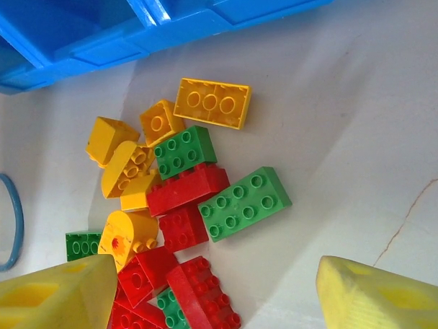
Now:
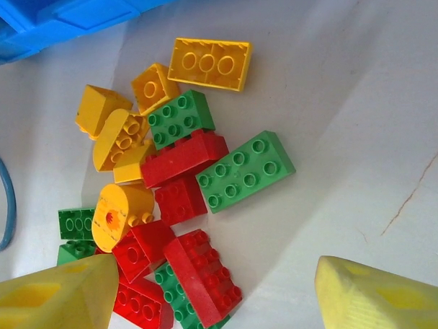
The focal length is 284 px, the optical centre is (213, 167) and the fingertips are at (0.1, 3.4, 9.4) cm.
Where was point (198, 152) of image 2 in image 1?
[200, 184]
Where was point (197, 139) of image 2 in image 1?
[200, 172]
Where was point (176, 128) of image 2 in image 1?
[180, 160]
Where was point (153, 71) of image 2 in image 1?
[160, 107]
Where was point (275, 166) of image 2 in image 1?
[272, 200]
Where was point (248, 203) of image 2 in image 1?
[247, 234]
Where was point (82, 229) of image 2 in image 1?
[88, 252]
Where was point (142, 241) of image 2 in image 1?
[146, 267]
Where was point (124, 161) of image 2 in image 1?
[131, 190]
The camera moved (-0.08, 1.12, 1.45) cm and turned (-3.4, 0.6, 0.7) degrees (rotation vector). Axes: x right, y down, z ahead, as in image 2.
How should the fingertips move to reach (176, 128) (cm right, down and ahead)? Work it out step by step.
In image 1: (180, 160)
Lens distortion: small, but the point shifts too little to triangulate reliably
Depth by eye ≈ 21.4 cm
Right of the camera = (x − centre x) × depth / focal length = (176 − 213) × 21.4 / 284 = -2.8 cm
Down from the camera = (y − centre y) × depth / focal length = (128 − 167) × 21.4 / 284 = -2.9 cm
Offset = (right, down, depth) − fingertips = (-2.8, -2.9, 21.4) − (0.1, 3.4, 9.4) = (-2.9, -6.3, 12.0) cm
Between the fingers? no
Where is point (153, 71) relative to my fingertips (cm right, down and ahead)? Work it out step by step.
In image 1: (160, 107)
Lens distortion: small
Corrected for the turn = (160, 107) rotated by (3.4, -0.6, -0.7) degrees = (155, 90)
Shift in y = 90 − 71 = 19 px
Pixels from centre = 90 − 167 = -77 px
Depth = (focal length × move down − pixels from centre × move ahead) / shift = (284 × 1.12 − (-77) × 1.45) / 19 = (318.08 − (-111.65)) / 19 = 429.73 / 19 = 22.6 cm
Right of the camera = (x − centre x) × depth / focal length = (153 − 213) × 22.6 / 284 = -4.8 cm
Down from the camera = (y − centre y) × depth / focal length = (71 − 167) × 22.6 / 284 = -7.6 cm
Offset = (right, down, depth) − fingertips = (-4.8, -7.6, 22.6) − (0.1, 3.4, 9.4) = (-4.9, -11.0, 13.2) cm
Between the fingers? no
